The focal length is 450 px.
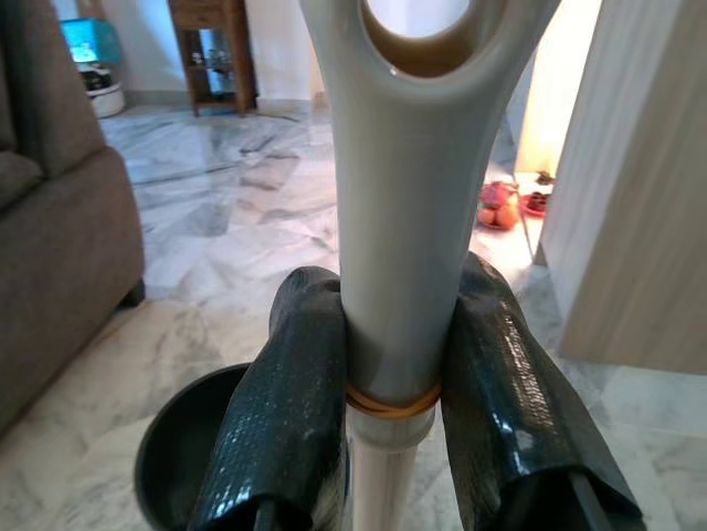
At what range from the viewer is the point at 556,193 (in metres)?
1.318

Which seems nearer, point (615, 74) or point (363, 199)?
point (363, 199)

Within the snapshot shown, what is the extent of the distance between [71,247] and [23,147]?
21.6 cm

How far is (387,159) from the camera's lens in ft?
0.196

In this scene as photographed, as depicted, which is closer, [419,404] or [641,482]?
[419,404]

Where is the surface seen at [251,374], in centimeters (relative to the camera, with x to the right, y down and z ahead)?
(-1.7, 1.7, 7.0)

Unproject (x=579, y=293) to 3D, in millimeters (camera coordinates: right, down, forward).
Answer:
(495, 68, 1011)

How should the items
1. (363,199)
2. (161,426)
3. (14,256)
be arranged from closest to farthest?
(363,199), (161,426), (14,256)

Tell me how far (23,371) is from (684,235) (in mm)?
1344

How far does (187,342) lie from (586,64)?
1.277m

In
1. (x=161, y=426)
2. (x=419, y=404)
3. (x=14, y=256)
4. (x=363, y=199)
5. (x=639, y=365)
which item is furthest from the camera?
(x=639, y=365)

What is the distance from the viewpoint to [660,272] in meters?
0.930

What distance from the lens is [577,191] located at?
1.113 meters

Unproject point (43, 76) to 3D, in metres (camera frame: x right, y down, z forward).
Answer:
(-0.639, -0.377, 0.909)

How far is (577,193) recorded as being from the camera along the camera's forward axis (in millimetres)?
1112

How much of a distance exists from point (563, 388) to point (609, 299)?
1064 mm

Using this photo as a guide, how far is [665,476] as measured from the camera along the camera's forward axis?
88.4 centimetres

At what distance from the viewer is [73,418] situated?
102.7cm

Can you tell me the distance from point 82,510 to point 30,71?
2.839ft

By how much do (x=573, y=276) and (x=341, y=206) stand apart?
3.718 feet

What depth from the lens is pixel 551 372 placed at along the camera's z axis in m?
0.067

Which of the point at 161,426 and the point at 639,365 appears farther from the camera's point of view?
the point at 639,365

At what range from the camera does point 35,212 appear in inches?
35.01
